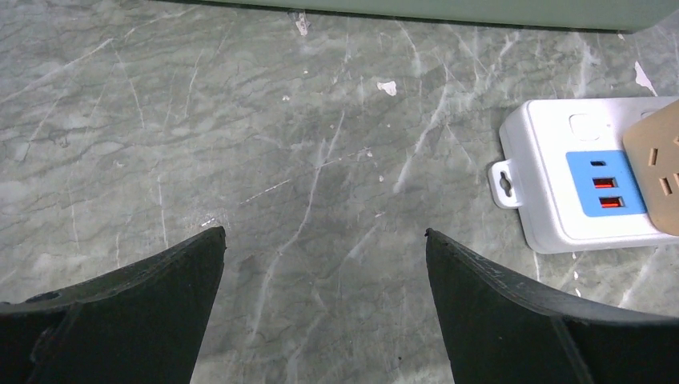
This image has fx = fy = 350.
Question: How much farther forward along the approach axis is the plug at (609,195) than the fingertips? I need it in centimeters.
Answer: 2.4 cm

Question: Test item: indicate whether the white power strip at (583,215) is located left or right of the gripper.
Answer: right

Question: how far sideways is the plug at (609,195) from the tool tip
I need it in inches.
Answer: 5.4 in to the right

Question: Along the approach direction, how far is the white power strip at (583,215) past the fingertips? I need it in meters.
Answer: 0.014 m

